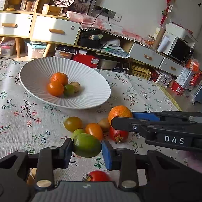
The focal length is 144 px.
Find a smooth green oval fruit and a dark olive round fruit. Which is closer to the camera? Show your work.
Smooth green oval fruit: pixel (87, 145), depth ≈ 13.8 cm
Dark olive round fruit: pixel (73, 123), depth ≈ 24.8 cm
Compare the depths: 13.8 < 24.8
Closer to the camera: smooth green oval fruit
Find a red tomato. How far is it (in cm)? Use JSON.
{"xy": [117, 135], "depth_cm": 25.3}
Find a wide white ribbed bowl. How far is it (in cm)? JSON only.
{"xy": [37, 73], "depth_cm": 31.7}
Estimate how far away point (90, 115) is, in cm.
30.3
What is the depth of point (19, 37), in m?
0.95
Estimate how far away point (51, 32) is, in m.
0.99
